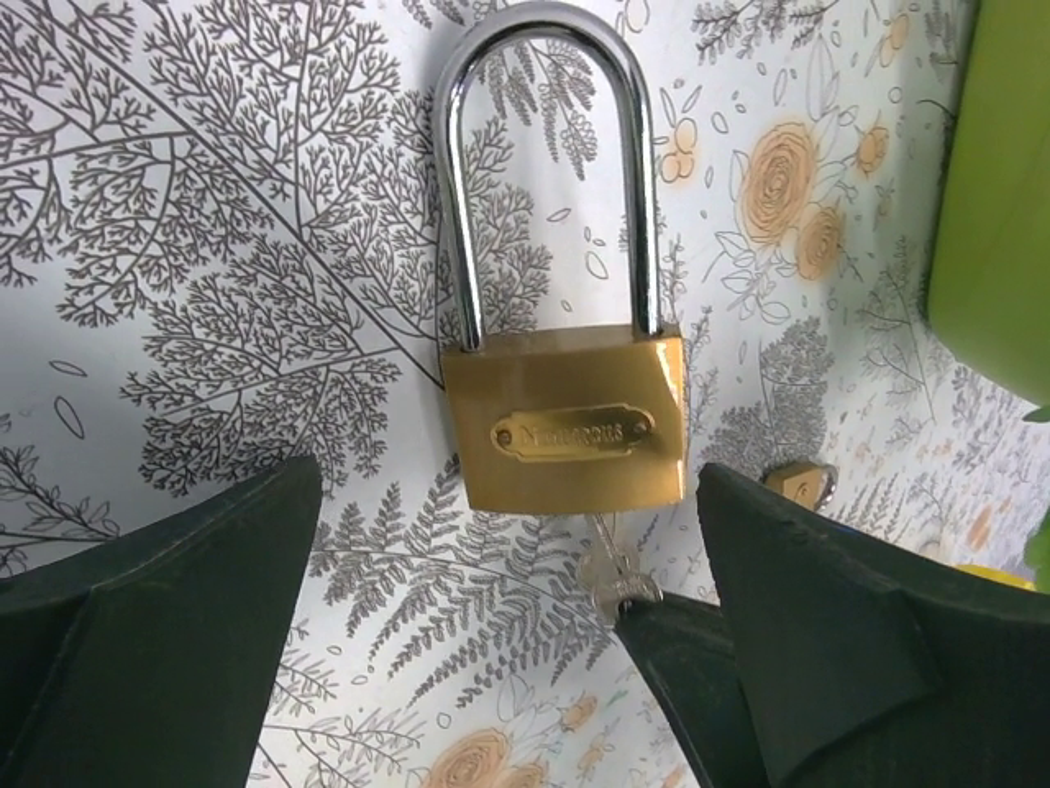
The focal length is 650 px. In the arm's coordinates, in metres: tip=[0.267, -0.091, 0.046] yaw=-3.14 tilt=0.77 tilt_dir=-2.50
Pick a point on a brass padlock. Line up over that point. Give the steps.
Brass padlock: at (566, 414)
Spot straight below the gripper: (472, 453)
Gap right in the image ~ 0.016 m
Gap up in the image ~ 0.012 m
Image right, in the arm's axes = (cos(yaw), sin(yaw)) = (cos(-3.14), sin(-3.14)) = (-1.000, -0.002)
Image up, in the arm's axes = (-sin(yaw), cos(yaw)) = (0.002, -1.000)
Move = gap right * image right + gap up * image up = 0.016 * (-1.000, -0.002) + 0.012 * (0.002, -1.000) = (-0.016, -0.012) m
New position = tip + move = (0.267, -0.091) + (-0.016, -0.012) = (0.251, -0.103) m
Length of the move = sqrt((-0.016)**2 + (-0.012)**2) = 0.02000 m
Lined up to begin with (within 0.02 m)? 0.02000 >= 0.02, so no
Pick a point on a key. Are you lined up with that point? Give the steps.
Key: at (614, 581)
Spot straight below the gripper: (472, 453)
Gap right in the image ~ 0.031 m
Gap up in the image ~ -0.042 m
Image right, in the arm's axes = (cos(yaw), sin(yaw)) = (cos(-3.14), sin(-3.14)) = (-1.000, -0.002)
Image up, in the arm's axes = (-sin(yaw), cos(yaw)) = (0.002, -1.000)
Move = gap right * image right + gap up * image up = 0.031 * (-1.000, -0.002) + (-0.042) * (0.002, -1.000) = (-0.031, 0.042) m
New position = tip + move = (0.267, -0.091) + (-0.031, 0.042) = (0.236, -0.049) m
Length of the move = sqrt((-0.031)**2 + 0.042**2) = 0.052 m
Lined up (within 0.02 m)? 0.052 >= 0.02, so no
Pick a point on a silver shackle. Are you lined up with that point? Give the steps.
Silver shackle: at (614, 58)
Spot straight below the gripper: (472, 453)
Gap right in the image ~ 0.029 m
Gap up in the image ~ 0.087 m
Image right, in the arm's axes = (cos(yaw), sin(yaw)) = (cos(-3.14), sin(-3.14)) = (-1.000, -0.002)
Image up, in the arm's axes = (-sin(yaw), cos(yaw)) = (0.002, -1.000)
Move = gap right * image right + gap up * image up = 0.029 * (-1.000, -0.002) + 0.087 * (0.002, -1.000) = (-0.029, -0.087) m
New position = tip + move = (0.267, -0.091) + (-0.029, -0.087) = (0.238, -0.178) m
Length of the move = sqrt((-0.029)**2 + (-0.087)**2) = 0.092 m
Lined up (within 0.02 m)? 0.092 >= 0.02, so no
